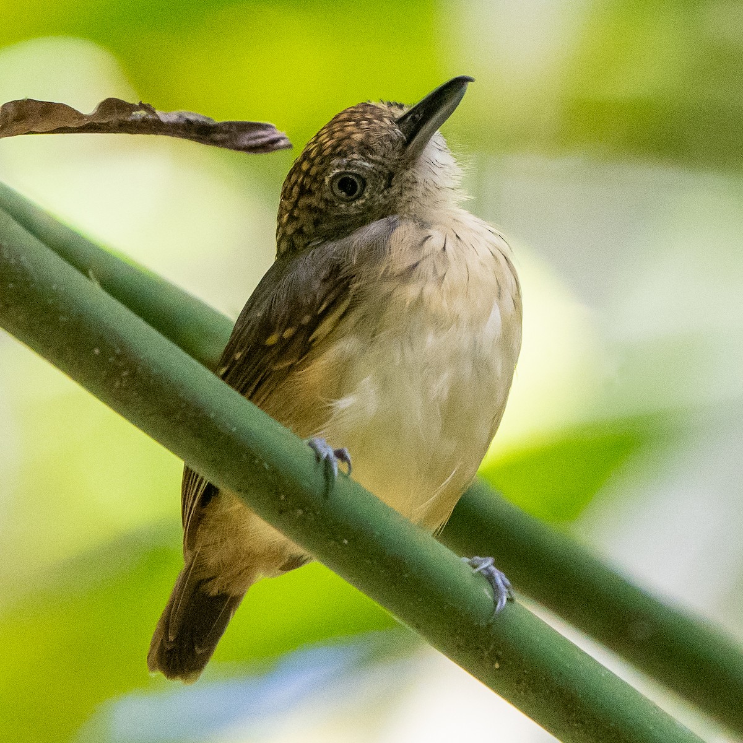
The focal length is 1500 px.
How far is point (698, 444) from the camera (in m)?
0.323
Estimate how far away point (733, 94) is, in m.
0.339
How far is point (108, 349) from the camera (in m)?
0.191
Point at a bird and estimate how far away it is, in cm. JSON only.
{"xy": [361, 351], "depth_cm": 27.0}
